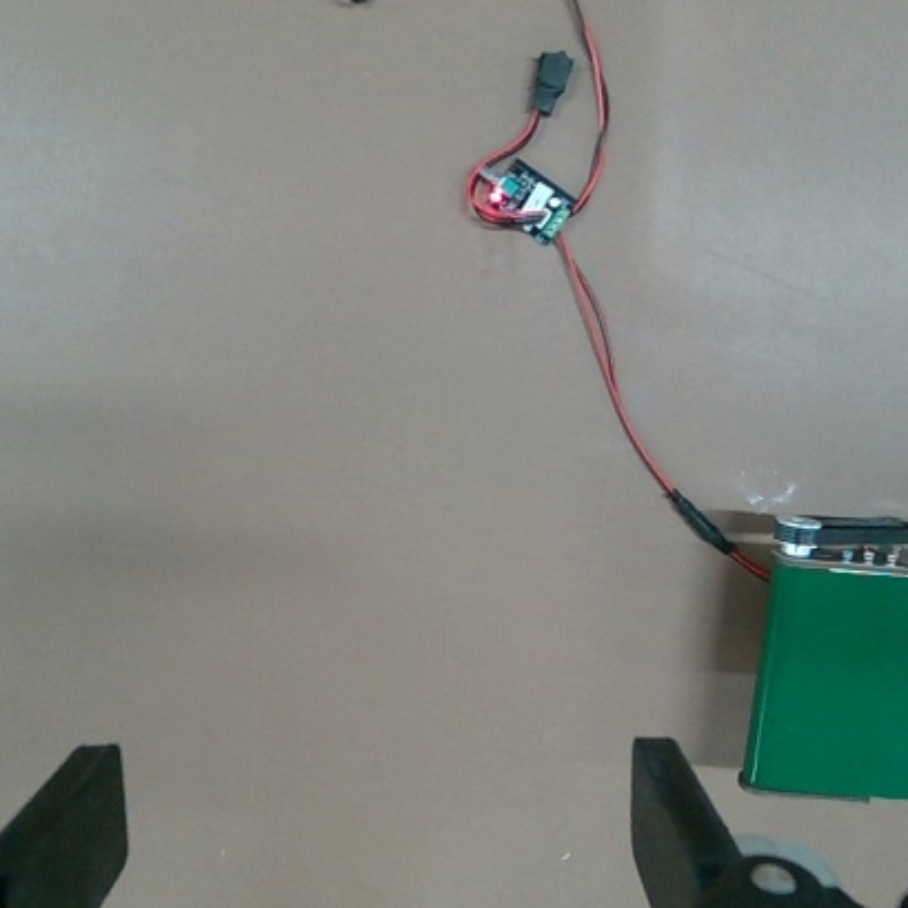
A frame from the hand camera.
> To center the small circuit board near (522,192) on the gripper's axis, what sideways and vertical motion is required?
To center the small circuit board near (522,192) on the tool axis, the gripper moves 6 cm to the right and 18 cm up.
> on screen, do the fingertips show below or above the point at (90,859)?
The fingertips appear above the point at (90,859) in the image.
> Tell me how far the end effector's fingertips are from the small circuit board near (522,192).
The straight-line distance between the gripper tips and the small circuit board near (522,192) is 45 cm.
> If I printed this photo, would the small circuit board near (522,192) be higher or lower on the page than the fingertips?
In the photo, the small circuit board near (522,192) appears higher than the fingertips.
